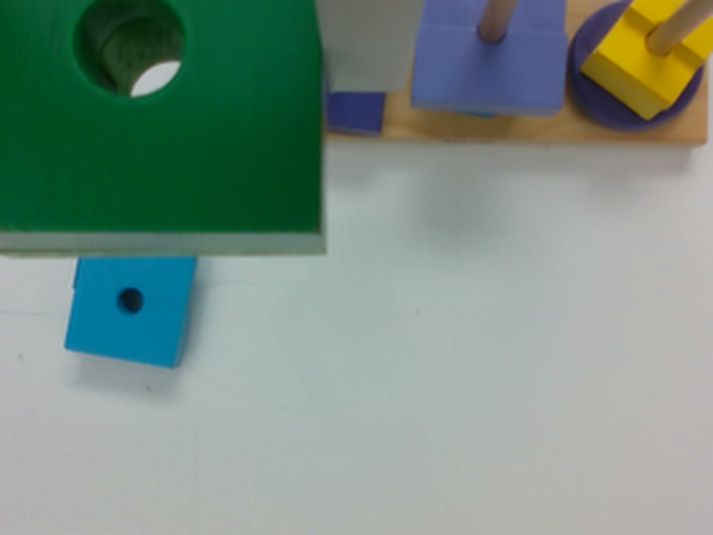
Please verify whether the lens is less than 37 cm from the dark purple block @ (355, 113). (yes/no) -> No
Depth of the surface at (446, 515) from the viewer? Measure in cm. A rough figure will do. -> 49
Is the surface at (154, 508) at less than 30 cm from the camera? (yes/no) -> No
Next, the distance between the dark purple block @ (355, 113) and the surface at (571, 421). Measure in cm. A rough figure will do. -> 23
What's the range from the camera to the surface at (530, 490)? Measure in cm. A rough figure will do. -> 49
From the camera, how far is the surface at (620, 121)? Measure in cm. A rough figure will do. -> 46
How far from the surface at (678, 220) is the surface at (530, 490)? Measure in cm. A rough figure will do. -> 19
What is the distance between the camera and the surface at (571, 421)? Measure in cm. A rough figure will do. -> 49
